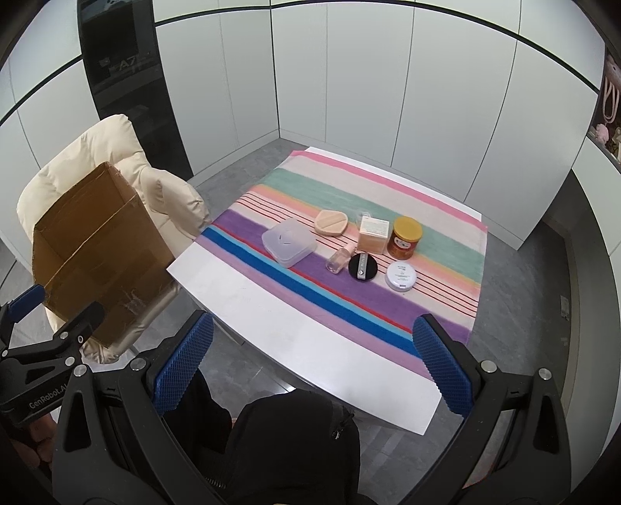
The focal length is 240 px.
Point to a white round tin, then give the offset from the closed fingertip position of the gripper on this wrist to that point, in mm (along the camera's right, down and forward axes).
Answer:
(401,276), offset (156, 19, 268)

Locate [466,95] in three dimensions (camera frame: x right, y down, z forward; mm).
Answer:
(695, -666, 745)

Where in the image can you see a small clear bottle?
(338, 259)

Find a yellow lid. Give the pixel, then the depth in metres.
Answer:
(406,238), 0.395 metres

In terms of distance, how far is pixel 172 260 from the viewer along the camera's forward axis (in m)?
0.444

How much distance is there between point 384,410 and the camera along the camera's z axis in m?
0.272

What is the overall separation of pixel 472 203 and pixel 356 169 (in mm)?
880

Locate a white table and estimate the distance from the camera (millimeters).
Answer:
(290,322), 368 millimeters

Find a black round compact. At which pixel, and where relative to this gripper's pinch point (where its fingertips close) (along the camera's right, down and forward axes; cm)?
(363,268), offset (8.9, 0.5, 28.3)

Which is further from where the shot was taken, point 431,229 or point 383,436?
point 383,436

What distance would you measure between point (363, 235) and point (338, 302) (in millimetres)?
125

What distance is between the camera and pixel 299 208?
0.530m

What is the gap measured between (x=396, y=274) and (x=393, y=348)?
0.426 feet

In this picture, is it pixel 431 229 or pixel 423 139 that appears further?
pixel 423 139

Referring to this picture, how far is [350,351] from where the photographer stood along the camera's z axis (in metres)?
0.335

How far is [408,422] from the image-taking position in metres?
0.256

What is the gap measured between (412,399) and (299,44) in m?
1.641

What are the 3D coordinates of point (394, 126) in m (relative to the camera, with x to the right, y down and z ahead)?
(0.445, -0.630, 1.110)

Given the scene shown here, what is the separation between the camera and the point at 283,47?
1.126 m

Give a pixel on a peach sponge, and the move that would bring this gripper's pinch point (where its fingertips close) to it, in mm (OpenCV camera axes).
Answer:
(330,222), offset (36, -80, 348)

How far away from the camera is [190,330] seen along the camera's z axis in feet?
0.284

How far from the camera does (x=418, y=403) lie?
0.898 ft

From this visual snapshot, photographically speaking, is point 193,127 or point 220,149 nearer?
point 193,127
